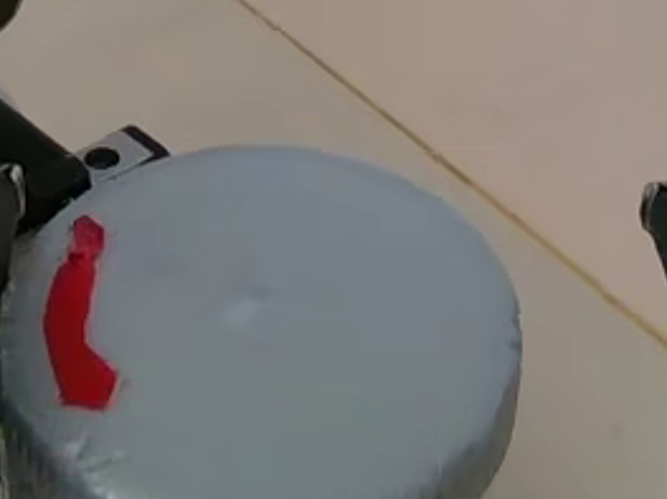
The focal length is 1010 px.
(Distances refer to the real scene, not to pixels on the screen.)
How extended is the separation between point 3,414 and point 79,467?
0.011m

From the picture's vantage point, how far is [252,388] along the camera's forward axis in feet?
0.289

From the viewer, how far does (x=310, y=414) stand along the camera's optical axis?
0.087m

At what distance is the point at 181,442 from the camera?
84mm

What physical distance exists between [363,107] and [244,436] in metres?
0.323

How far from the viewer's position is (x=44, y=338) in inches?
3.55

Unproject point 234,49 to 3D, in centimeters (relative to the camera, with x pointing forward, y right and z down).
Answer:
(41.7, -4.2, -8.5)

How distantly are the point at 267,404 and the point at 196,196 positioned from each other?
0.090 feet

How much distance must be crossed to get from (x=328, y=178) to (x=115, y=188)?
0.076ft

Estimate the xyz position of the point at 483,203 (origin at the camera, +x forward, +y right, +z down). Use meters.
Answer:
(0.366, 0.053, -0.017)

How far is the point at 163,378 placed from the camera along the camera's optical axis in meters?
0.088

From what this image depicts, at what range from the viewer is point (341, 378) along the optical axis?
9.0 centimetres

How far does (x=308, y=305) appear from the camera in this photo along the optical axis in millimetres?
96

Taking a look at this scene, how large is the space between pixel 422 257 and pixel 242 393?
2.5 cm

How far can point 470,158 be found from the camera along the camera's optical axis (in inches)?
15.03

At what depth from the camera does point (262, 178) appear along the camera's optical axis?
108 millimetres

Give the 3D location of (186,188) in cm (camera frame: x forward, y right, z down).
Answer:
(10.7, -1.6, -0.7)

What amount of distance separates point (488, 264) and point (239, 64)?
0.322 metres
